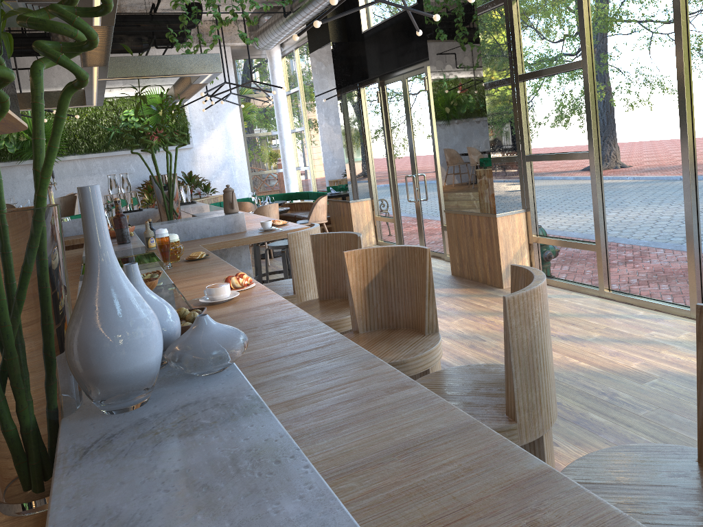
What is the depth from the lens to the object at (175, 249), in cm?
368.3
